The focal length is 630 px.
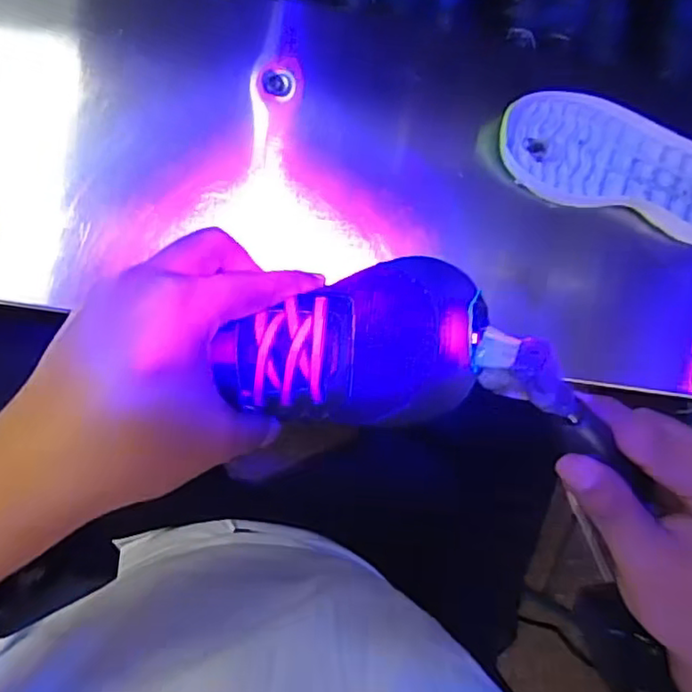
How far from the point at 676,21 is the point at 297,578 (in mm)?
555

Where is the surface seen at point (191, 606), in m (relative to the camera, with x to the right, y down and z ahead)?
(-0.092, 0.155, 0.374)

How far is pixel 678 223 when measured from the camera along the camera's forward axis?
0.497m

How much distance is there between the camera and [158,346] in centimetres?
24.4

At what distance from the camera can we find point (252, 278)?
27.4 centimetres

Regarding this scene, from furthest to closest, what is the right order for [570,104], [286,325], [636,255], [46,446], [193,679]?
[636,255] > [570,104] > [193,679] > [286,325] > [46,446]

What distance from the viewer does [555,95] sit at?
0.479m

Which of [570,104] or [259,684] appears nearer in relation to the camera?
[259,684]

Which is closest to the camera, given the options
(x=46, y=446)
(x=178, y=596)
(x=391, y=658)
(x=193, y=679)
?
(x=46, y=446)

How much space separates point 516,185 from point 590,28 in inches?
7.78

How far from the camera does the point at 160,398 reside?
24.7 centimetres

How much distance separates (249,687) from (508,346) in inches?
7.85

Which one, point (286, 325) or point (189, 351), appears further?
point (286, 325)

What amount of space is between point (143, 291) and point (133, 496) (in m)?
0.081

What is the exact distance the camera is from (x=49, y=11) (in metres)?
0.433

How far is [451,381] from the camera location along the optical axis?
0.801 feet

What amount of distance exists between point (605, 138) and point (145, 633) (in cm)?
46.8

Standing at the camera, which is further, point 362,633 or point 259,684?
point 362,633

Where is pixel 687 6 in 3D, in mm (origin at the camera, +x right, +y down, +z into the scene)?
(293, -292, 553)

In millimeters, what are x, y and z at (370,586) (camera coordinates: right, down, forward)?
(16, 155, 410)

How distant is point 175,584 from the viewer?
0.397 meters

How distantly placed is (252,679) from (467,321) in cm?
20.0

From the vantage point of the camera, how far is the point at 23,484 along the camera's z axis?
0.761ft
